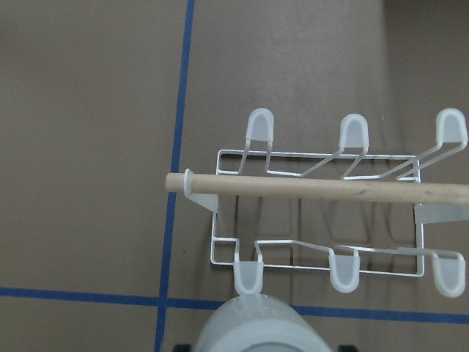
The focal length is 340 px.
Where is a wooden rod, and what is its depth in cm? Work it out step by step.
Location: (223, 185)
Edges: (330, 180), (330, 200)
Apparent span = 200 - 180 = 20 px
True span ≈ 1.3 cm
Distance = focal length * true span / apparent span = 340 * 1.3 / 20 = 22.1 cm
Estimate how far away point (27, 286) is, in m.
0.399
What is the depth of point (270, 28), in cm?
44.0
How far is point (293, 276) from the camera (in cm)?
37.8
